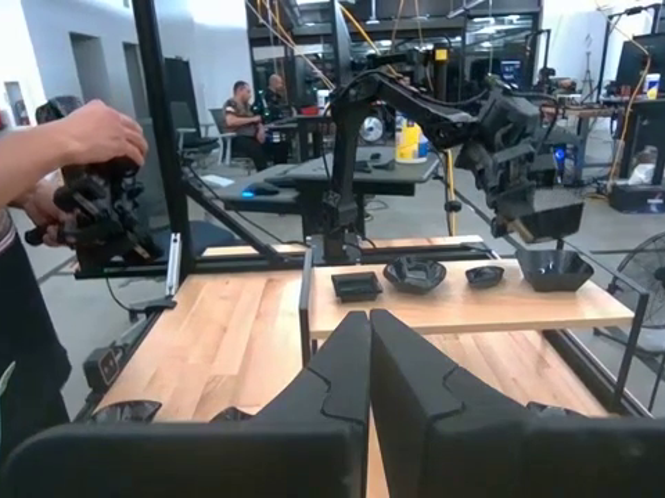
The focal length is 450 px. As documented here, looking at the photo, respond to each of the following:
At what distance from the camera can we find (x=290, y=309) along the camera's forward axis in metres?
0.89

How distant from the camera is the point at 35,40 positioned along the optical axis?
499.2 cm

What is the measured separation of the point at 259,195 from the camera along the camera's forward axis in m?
1.51

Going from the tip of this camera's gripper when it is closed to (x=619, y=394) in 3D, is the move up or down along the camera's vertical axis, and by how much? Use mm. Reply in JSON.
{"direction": "down", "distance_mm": 170}

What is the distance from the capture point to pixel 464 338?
0.77 m

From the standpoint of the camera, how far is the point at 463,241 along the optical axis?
1.17 metres

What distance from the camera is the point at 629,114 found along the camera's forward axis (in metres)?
3.65

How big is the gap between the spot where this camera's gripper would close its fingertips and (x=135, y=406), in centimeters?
60.5

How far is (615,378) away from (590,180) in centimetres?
468.6

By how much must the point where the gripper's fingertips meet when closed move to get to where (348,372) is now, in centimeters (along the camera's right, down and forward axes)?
(-0.7, 0.1, -3.7)

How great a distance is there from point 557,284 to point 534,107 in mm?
278

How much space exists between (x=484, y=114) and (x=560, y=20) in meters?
5.20

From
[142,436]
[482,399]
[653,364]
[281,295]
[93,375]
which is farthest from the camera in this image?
[653,364]

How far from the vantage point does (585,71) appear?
4865 mm

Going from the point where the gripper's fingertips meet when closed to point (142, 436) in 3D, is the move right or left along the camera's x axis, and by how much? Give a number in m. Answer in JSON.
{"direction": "left", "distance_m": 0.024}

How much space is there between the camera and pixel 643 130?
12.037 feet

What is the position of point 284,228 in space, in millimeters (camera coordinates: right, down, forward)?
(-155, -65, 1457)

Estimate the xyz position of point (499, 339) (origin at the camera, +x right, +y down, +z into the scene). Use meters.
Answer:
(0.283, 0.154, 0.763)

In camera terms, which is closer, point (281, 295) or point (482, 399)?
point (482, 399)

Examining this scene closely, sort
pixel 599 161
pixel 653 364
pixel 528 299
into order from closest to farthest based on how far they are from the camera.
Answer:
pixel 528 299 → pixel 653 364 → pixel 599 161

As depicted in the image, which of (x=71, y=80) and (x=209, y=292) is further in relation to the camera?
(x=71, y=80)

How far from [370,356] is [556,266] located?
61.1cm

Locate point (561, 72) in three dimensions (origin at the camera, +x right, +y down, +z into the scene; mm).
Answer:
(2517, -1939, 4939)

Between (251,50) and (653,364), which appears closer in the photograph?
(653,364)

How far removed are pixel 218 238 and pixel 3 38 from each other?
5256 mm

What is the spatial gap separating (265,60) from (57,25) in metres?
2.51

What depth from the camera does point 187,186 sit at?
3.307 ft
